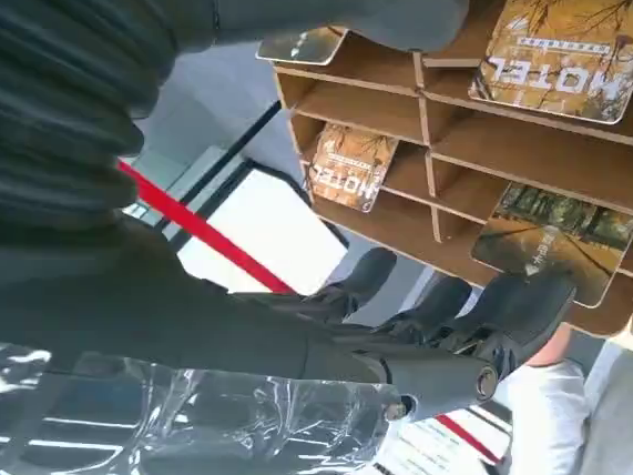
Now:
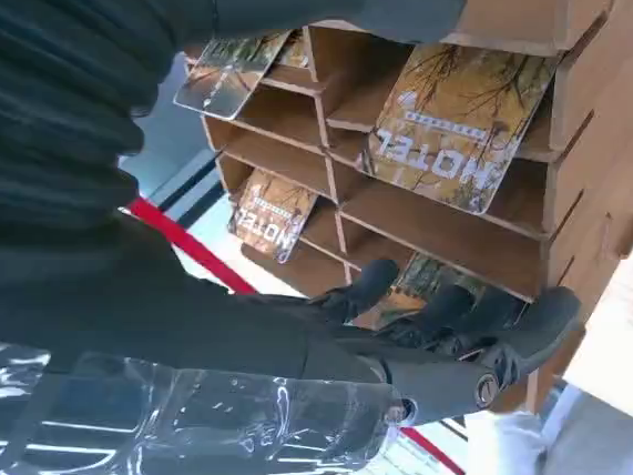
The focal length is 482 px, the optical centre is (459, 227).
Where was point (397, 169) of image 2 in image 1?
[517, 91]
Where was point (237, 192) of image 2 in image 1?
[309, 150]
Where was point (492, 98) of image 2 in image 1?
[612, 14]
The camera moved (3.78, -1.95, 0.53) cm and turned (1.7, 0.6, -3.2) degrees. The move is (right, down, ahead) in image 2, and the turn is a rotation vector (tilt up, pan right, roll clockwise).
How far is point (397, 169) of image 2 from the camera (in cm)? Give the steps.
Match in image 1: (517, 91)
Lens distortion: small
Corrected for the turn = (517, 91) rotated by (-1.7, -0.6, 3.2) degrees = (518, 110)
Parallax in x = 518 − 397 = 121 px
Pixels from centre = 518 − 459 = 59 px
Depth = (focal length × move right − pixels from centre × move ahead) ÷ parallax = (482 × 3.78 − 59 × 0.53) ÷ 121 = (1821.96 − 31.27) ÷ 121 = 1790.69 ÷ 121 = 14.8 cm
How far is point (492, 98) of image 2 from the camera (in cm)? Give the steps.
Match in image 1: (612, 14)
Lens distortion: small
Corrected for the turn = (612, 14) rotated by (-1.7, -0.6, 3.2) degrees = (616, 40)
Parallax in x = 616 − 492 = 124 px
Pixels from centre = 616 − 459 = 157 px
Depth = (focal length × move right − pixels from centre × move ahead) ÷ parallax = (482 × 3.78 − 157 × 0.53) ÷ 124 = (1821.96 − 83.21) ÷ 124 = 1738.75 ÷ 124 = 14.0 cm
